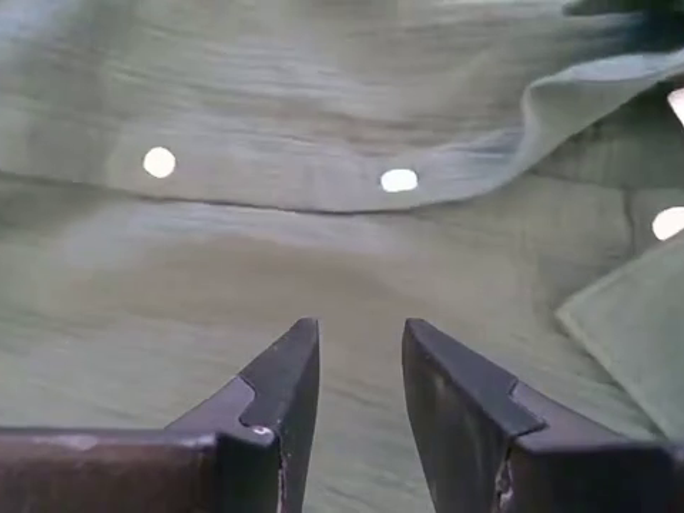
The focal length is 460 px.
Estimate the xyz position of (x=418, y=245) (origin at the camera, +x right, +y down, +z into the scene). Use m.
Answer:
(0.026, -0.004, 0.165)

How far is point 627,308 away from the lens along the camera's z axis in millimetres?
155

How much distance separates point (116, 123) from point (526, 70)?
163 mm

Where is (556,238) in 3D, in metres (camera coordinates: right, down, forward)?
(0.073, -0.006, 0.165)

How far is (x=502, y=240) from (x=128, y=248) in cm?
13.6

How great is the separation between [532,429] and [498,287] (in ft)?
0.349

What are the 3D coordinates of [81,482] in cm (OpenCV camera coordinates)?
(-2.0, 1.8, 3.4)

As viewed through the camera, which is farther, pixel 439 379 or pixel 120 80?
pixel 120 80

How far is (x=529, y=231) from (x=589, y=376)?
0.168 feet

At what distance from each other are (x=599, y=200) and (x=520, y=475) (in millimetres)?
136

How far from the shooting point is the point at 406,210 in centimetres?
16.9

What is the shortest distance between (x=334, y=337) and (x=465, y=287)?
48 millimetres

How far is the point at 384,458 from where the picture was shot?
0.498 ft

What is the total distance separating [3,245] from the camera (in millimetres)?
179

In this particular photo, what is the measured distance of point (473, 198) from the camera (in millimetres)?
168

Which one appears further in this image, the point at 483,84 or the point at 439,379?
the point at 483,84

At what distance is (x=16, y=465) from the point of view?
0.033 meters

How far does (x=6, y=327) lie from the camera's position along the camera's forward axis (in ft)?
0.562

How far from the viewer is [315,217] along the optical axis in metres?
0.169

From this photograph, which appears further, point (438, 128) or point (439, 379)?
point (438, 128)

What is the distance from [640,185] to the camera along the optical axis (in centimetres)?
16.5
